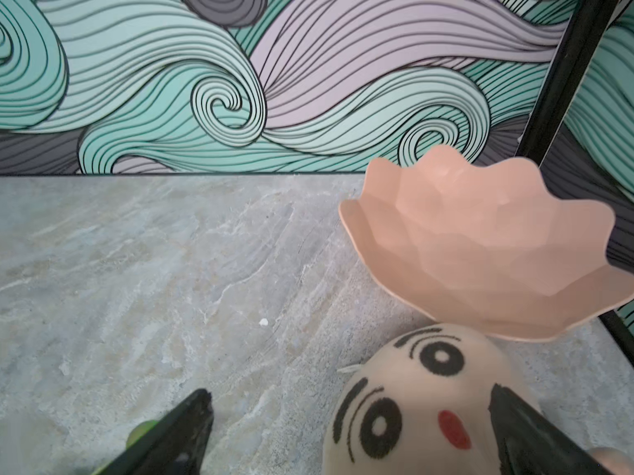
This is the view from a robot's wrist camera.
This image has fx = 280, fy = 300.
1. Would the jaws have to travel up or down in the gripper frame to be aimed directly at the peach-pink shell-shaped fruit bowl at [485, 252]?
Down.
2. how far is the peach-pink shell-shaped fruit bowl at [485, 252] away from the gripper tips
About 11.4 inches.
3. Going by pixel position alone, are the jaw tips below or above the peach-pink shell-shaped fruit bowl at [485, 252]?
Below.
